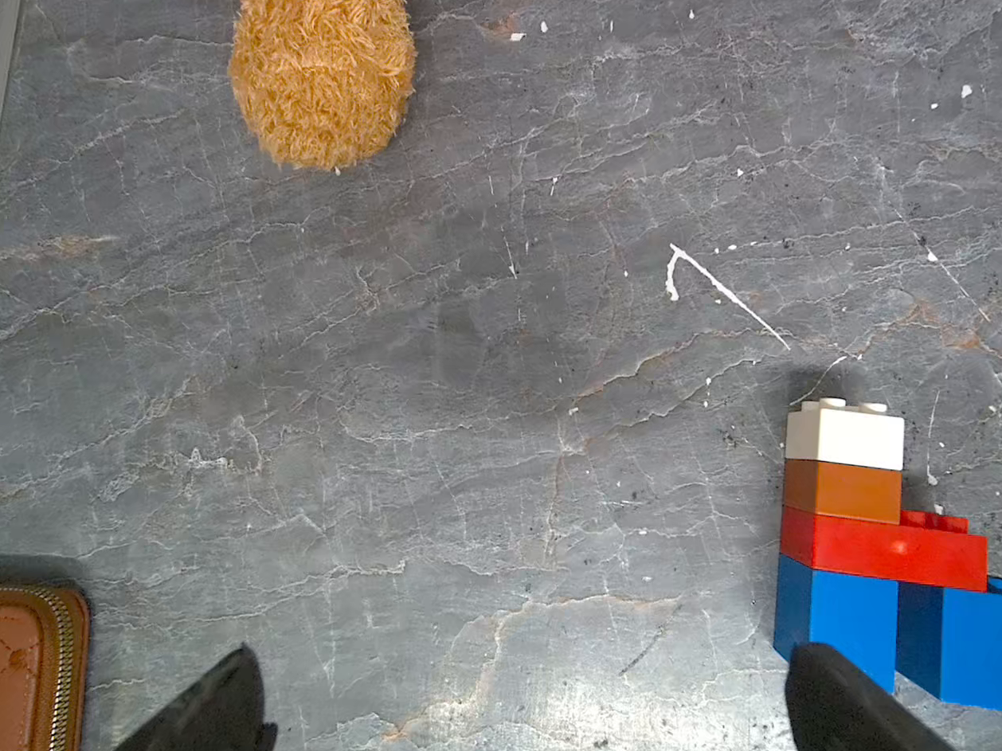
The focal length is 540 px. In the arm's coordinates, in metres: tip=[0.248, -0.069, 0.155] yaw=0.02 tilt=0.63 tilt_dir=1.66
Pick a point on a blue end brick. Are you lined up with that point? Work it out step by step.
Blue end brick: at (832, 609)
Going straight down, the gripper lands at: (548, 561)
Offset right in the image ≈ 0.108 m
Offset up in the image ≈ -0.012 m
Image right, in the arm's axes = (cos(yaw), sin(yaw)) = (cos(0.02), sin(0.02)) = (1.000, 0.020)
Image up, in the arm's axes = (-sin(yaw), cos(yaw)) = (-0.020, 1.000)
Move = offset right × image right + offset up × image up = 0.108 × (1.000, 0.020) + (-0.012) × (-0.020, 1.000) = (0.108, -0.010) m
Goal = tip + move = (0.248, -0.069) + (0.108, -0.010) = (0.356, -0.079) m
Distance to move = √(0.108² + (-0.010)²) = 0.108 m
Lined up (within 0.02 m)? 0.108 ≥ 0.02, so no
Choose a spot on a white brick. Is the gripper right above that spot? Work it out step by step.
White brick: at (843, 433)
Going straight down, the gripper lands at: (548, 561)
Offset right in the image ≈ 0.116 m
Offset up in the image ≈ 0.049 m
Image right, in the arm's axes = (cos(yaw), sin(yaw)) = (cos(0.02), sin(0.02)) = (1.000, 0.020)
Image up, in the arm's axes = (-sin(yaw), cos(yaw)) = (-0.020, 1.000)
Move = offset right × image right + offset up × image up = 0.116 × (1.000, 0.020) + 0.049 × (-0.020, 1.000) = (0.115, 0.051) m
Goal = tip + move = (0.248, -0.069) + (0.115, 0.051) = (0.363, -0.018) m
Distance to move = √(0.115² + 0.051²) = 0.126 m
Lined up (within 0.02 m)? 0.126 ≥ 0.02, so no
